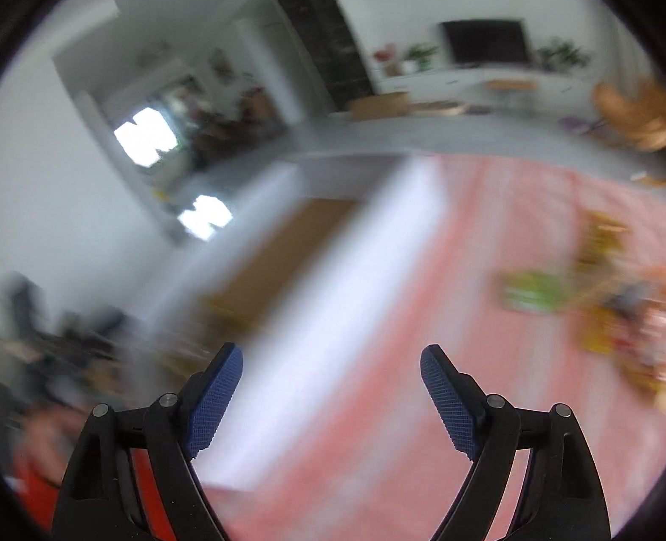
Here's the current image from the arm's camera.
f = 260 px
Along the camera's viewing axis, the spot at (258, 123) is 353 centimeters out.
Out of the spot at (499, 207) and the spot at (160, 88), the one further from the camera is the spot at (160, 88).
The range from the camera to the spot at (242, 186) is 261 centimeters.
In this photo, of the spot at (246, 124) and the spot at (492, 179), the more distant one is the spot at (246, 124).
Looking through the camera, the spot at (268, 81) is about 324 centimeters away.
